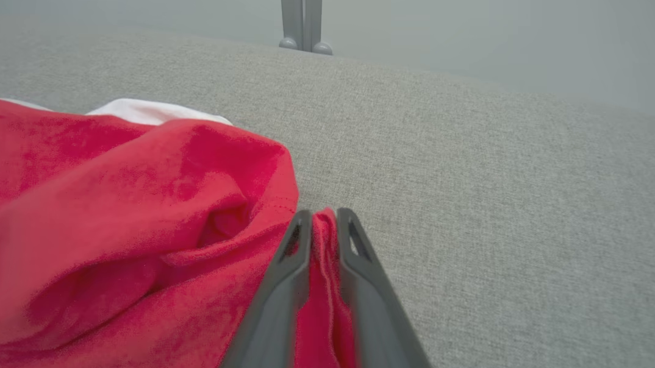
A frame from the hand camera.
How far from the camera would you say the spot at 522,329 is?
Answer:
5.6 in
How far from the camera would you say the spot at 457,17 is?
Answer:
19.6 in
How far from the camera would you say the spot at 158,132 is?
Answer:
5.1 in
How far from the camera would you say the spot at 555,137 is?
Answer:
9.4 in
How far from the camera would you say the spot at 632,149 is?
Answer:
9.4 in
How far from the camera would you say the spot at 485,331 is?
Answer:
5.5 in
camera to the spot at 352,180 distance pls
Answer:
7.6 in
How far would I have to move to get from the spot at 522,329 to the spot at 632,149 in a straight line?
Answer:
7.8 in
